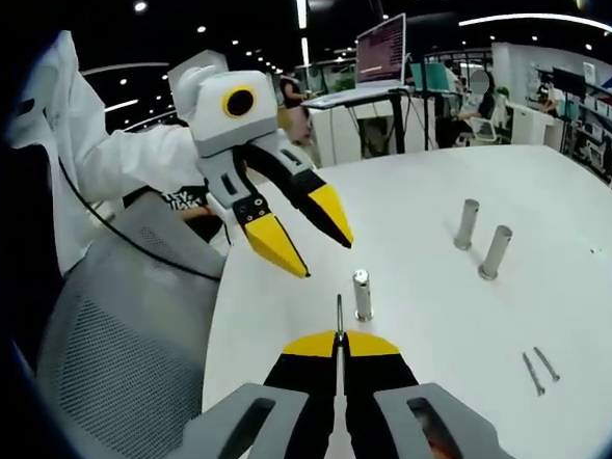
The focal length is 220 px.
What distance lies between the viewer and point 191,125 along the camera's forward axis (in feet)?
0.486

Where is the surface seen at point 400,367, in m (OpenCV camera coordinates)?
(0.034, 0.052, 0.066)

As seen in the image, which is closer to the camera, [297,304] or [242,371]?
[242,371]

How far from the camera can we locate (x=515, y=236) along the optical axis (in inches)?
8.23

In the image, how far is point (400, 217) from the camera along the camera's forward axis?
313 mm

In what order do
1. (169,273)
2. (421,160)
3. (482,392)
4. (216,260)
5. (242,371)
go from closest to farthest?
1. (482,392)
2. (242,371)
3. (169,273)
4. (216,260)
5. (421,160)

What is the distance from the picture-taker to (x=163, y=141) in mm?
213

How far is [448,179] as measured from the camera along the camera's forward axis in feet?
1.220

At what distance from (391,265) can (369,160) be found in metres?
0.362

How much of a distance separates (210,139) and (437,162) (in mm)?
493

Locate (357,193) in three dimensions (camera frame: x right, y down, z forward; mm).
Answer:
(96, -67, 398)

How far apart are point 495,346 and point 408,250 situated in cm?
16.0

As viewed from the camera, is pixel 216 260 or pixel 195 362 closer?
pixel 195 362

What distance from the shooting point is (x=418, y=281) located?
0.215 metres

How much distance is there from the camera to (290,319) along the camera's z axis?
22.1cm

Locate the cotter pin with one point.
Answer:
(339, 318)

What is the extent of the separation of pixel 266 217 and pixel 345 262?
0.500 feet

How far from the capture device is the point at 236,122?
0.155 metres
